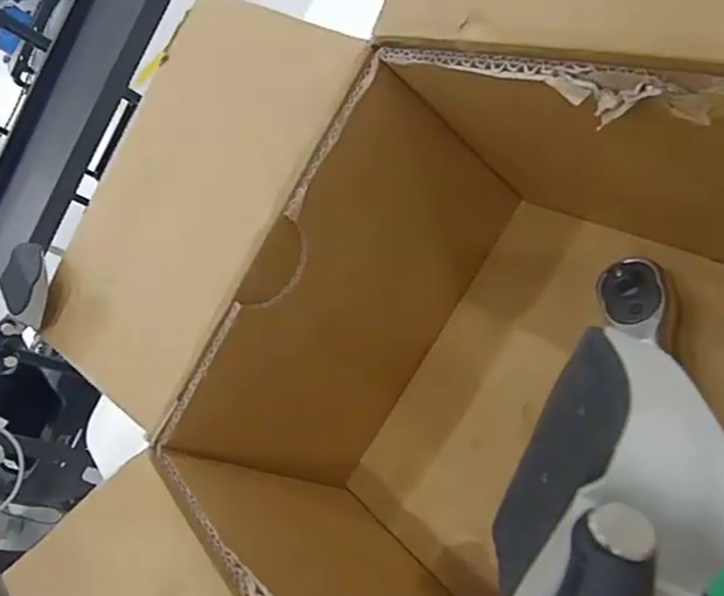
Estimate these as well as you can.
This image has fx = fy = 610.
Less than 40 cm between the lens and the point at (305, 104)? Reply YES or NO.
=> YES.
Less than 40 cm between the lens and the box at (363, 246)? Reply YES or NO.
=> YES.
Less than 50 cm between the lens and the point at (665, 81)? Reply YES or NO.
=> YES.
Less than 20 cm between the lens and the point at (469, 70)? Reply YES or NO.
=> NO.
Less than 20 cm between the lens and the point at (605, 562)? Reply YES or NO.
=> YES.
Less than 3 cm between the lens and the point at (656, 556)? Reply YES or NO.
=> NO.
